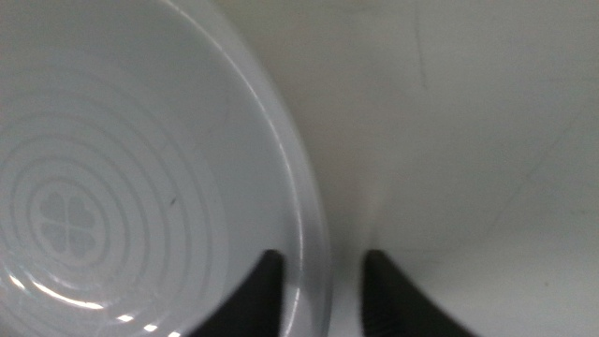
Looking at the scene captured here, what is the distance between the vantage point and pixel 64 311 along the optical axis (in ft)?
0.522

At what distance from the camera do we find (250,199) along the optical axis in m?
0.129

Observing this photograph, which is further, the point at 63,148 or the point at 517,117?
the point at 63,148

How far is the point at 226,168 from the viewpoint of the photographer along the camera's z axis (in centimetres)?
12.8

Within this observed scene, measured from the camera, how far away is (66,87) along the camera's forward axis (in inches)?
5.36

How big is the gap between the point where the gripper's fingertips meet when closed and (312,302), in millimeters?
17

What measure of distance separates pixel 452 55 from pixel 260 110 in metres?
0.053

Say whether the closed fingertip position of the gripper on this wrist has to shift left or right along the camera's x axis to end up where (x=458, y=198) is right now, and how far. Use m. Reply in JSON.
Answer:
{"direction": "right", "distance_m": 0.037}

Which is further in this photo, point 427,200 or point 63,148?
point 63,148

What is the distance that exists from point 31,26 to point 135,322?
0.341ft

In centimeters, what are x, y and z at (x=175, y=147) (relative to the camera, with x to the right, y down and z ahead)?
(-3.6, -0.7, 13.1)

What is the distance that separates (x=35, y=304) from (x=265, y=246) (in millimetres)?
99

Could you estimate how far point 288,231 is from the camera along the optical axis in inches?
5.06

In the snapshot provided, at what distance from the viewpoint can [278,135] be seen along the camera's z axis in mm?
123

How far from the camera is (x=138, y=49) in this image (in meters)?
0.127

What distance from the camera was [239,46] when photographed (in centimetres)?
12.1

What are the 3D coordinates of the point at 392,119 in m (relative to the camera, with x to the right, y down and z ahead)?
(0.027, -0.014, 0.114)

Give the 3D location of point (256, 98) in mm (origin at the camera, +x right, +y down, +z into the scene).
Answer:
(-10, -21, 121)

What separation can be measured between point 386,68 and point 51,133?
110 mm

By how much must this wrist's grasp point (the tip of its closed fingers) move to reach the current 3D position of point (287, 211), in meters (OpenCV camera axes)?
(-0.009, -0.020, 0.008)

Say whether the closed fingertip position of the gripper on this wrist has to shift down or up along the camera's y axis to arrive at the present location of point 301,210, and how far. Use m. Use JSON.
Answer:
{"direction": "up", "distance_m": 0.020}

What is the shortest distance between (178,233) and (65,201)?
43 millimetres

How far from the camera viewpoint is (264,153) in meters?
0.125

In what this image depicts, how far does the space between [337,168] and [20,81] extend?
10.7cm
